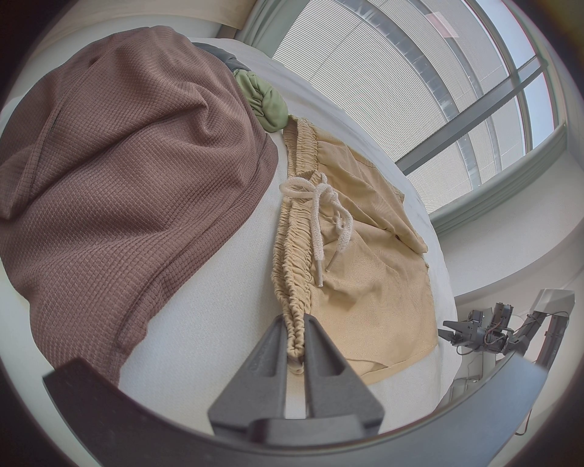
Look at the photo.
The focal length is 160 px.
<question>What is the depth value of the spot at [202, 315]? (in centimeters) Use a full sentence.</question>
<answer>From the lens, the spot at [202, 315] is about 8.2 cm away.</answer>
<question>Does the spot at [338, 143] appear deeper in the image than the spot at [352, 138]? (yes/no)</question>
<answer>no</answer>
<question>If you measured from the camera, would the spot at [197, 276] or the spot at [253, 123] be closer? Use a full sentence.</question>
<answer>In the depth comparison of the spot at [197, 276] and the spot at [253, 123], the closer one is the spot at [197, 276].</answer>
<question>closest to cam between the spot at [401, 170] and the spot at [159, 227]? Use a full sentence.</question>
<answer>In this photo, of the spot at [401, 170] and the spot at [159, 227], the one closer to the camera is the spot at [159, 227].</answer>
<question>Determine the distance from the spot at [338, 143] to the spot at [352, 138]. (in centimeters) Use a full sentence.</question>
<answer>The Euclidean distance from the spot at [338, 143] to the spot at [352, 138] measures 36.5 cm.</answer>
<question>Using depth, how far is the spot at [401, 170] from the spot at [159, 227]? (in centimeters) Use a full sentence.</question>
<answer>The distance separating the spot at [401, 170] and the spot at [159, 227] is roughly 160.1 cm.</answer>
